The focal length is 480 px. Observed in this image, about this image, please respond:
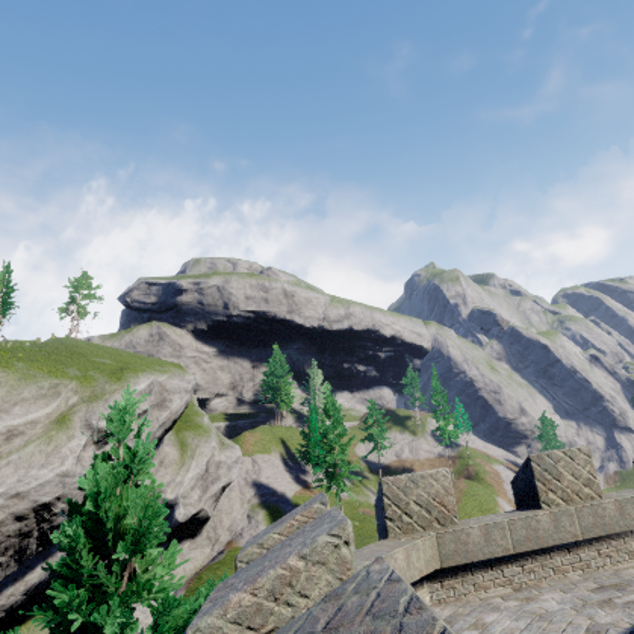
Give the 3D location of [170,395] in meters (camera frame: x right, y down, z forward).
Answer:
(-13.04, 6.98, 47.88)

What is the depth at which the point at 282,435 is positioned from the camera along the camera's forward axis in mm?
74494

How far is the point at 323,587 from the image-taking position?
381cm

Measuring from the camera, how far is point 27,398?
127 feet

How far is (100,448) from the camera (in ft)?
129

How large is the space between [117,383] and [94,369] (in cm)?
334

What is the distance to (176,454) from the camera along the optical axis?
53474 millimetres

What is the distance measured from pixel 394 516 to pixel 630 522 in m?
4.42

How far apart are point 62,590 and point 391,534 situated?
500cm

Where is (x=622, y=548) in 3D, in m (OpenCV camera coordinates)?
(5.66, 4.25, 8.79)

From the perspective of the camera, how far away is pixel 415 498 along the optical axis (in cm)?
925

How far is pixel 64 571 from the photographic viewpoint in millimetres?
7914

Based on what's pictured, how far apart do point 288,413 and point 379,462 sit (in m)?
17.4

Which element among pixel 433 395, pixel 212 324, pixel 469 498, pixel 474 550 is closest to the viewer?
pixel 474 550

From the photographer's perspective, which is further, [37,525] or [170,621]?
[37,525]

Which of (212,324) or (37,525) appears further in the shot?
(212,324)

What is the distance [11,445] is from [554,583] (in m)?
36.9

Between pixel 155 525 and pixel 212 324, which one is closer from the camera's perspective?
pixel 155 525

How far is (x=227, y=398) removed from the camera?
8464cm

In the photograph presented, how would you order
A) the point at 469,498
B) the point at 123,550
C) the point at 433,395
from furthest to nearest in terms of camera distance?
the point at 433,395 → the point at 469,498 → the point at 123,550

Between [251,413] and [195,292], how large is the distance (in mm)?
21676

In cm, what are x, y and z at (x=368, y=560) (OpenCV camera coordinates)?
(83, 356, 759)

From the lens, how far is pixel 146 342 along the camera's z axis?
79189mm
